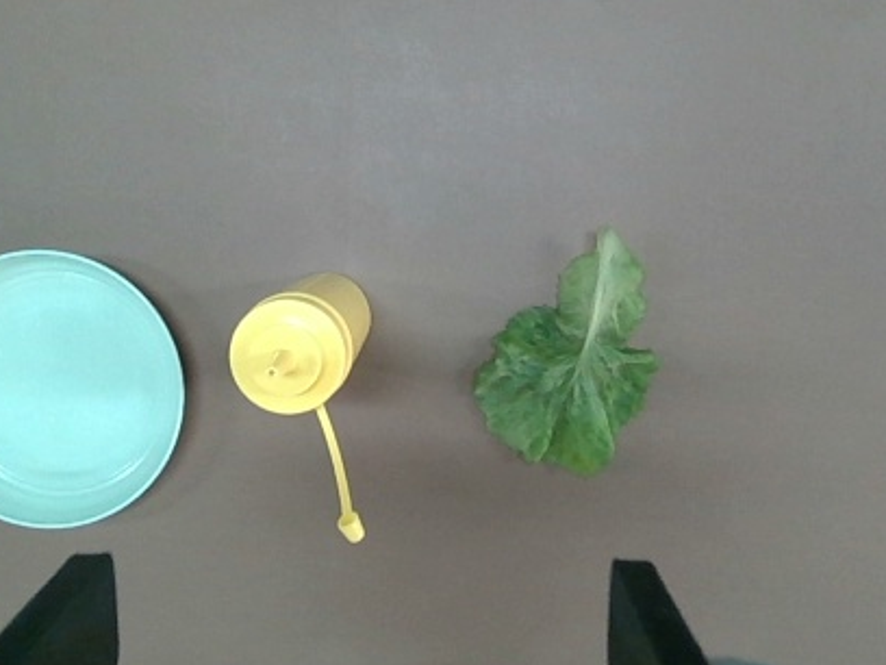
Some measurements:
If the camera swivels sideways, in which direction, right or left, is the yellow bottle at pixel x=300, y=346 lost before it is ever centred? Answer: Right.
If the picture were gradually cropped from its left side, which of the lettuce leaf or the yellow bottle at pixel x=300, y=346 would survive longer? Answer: The lettuce leaf.
